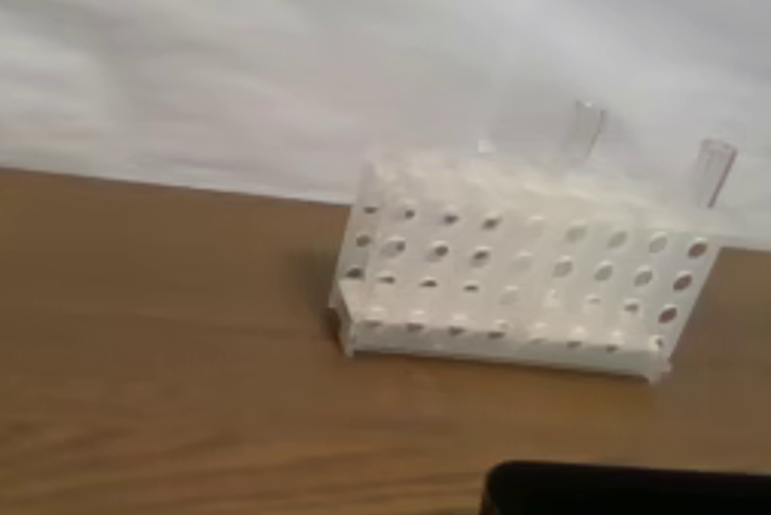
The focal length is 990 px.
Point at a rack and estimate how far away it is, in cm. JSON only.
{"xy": [528, 272], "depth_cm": 49.0}
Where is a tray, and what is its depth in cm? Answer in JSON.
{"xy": [717, 501], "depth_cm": 38.0}
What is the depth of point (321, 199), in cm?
66.3
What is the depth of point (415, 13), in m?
0.60
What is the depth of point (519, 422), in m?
0.47
